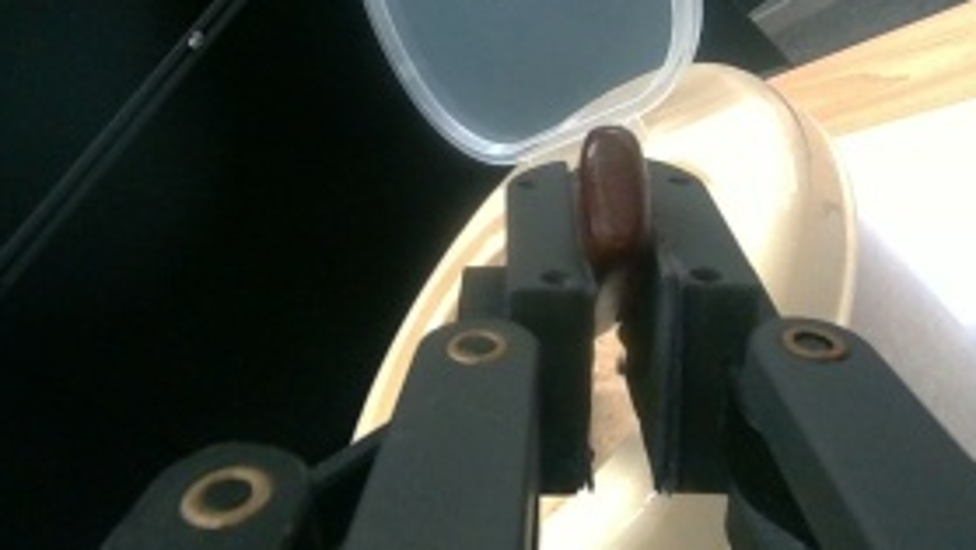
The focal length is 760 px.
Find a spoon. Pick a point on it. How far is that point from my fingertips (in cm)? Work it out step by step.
Where the fingertips would meet: pixel (590, 225), depth: about 11.2 cm
Spoon: pixel (613, 190), depth: about 9.2 cm
Forward = object depth - fingertip depth = 9.2 - 11.2 = -2.0 cm
Right of the fingertips: about 0.1 cm
Down from the fingertips: about -0.5 cm
Distance = sqrt(forward^2 + right^2 + down^2) = sqrt((-2.0)^2 + 0.1^2 + (-0.5)^2) = 2.1 cm
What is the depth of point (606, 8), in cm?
22.7
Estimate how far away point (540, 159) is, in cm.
28.9
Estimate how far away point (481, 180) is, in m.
1.486
